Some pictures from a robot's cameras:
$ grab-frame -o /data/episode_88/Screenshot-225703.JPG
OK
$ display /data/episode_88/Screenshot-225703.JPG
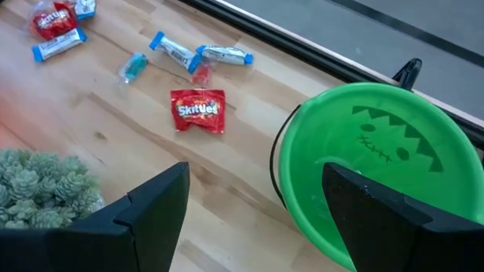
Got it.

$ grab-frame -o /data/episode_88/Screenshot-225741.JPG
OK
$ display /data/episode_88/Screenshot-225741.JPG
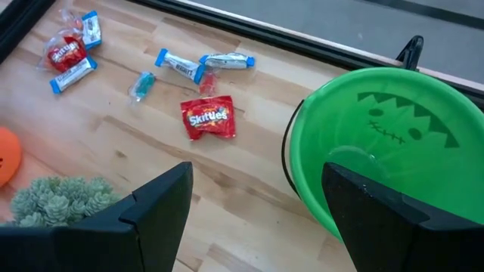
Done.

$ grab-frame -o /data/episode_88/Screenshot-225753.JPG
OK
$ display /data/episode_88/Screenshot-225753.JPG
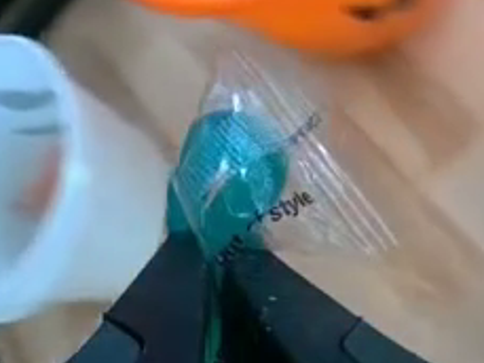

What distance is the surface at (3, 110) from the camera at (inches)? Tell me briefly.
Looks like 16.0 inches.
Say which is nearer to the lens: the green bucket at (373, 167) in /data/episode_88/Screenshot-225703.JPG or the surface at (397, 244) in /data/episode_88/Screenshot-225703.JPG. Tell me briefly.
The nearer one is the surface at (397, 244) in /data/episode_88/Screenshot-225703.JPG.
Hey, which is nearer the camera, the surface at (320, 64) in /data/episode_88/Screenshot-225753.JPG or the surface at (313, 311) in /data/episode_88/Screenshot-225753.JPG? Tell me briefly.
The nearer one is the surface at (313, 311) in /data/episode_88/Screenshot-225753.JPG.
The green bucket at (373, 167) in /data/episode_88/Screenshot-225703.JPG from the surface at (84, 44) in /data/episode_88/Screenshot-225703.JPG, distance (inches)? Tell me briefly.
Around 19.8 inches, point to point.
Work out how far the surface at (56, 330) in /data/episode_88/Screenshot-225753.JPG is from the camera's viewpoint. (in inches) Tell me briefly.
Its depth is about 17.1 inches.
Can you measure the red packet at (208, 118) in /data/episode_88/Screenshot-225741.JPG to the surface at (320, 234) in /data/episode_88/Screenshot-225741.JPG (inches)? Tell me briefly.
About 8.7 inches, straight-line.
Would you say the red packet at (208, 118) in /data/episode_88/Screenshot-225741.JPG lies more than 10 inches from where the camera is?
Yep
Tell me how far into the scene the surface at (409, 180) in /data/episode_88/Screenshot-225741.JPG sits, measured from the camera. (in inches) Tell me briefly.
Its depth is about 11.3 inches.
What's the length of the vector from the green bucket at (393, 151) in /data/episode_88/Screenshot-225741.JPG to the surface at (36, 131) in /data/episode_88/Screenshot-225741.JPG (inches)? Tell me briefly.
Approximately 22.5 inches.
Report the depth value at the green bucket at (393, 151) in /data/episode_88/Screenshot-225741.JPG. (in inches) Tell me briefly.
That's 12.1 inches.
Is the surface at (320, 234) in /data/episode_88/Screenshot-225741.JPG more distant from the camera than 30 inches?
Nope
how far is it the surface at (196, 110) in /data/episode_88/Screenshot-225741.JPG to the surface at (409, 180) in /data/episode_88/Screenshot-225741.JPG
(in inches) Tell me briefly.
The distance is about 11.6 inches.
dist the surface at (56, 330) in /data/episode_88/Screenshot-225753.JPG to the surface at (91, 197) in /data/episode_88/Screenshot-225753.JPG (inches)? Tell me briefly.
The distance is about 6.1 inches.
